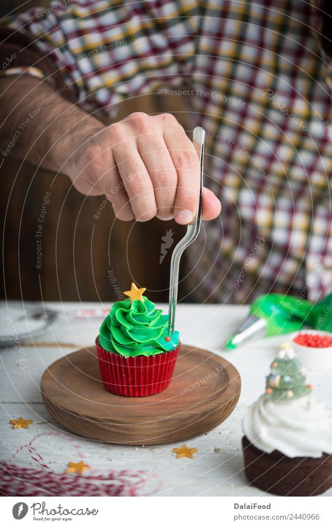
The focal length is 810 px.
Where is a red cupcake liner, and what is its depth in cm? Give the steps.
Position in the image: (136, 372)
Opposite edges: (100, 372), (172, 372)
Apparent span = 172 - 100 = 72 px
Real span ≈ 5.9 cm
Distance from the camera = focal length × real span / apparent span = 810 × 5.9 / 72 = 66.4 cm
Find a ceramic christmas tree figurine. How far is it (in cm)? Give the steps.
Position in the image: (286, 377)
Opposite edges: (286, 400), (287, 342)
Apparent span = √((287 - 286)² + (400 - 342)²) = 58 px
Real span ≈ 4.1 cm
Distance from the camera = focal length × real span / apparent span = 810 × 4.1 / 58 = 57.3 cm
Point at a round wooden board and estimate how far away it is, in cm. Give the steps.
Position in the image: (142, 416)
Opposite edges: (45, 403), (239, 395)
Apparent span = √((239 - 45)² + (403 - 395)²) = 194 px
Real span ≈ 15.5 cm
Distance from the camera = focal length × real span / apparent span = 810 × 15.5 / 194 = 64.7 cm
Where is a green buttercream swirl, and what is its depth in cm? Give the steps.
Position in the image: (136, 329)
Opposite edges: (101, 325), (178, 335)
Apparent span = √((178 - 101)² + (335 - 325)²) = 78 px
Real span ≈ 6.4 cm
Distance from the camera = focal length × real span / apparent span = 810 × 6.4 / 78 = 66.5 cm
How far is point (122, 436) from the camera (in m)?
0.62
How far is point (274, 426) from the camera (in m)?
0.57
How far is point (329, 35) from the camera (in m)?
0.84
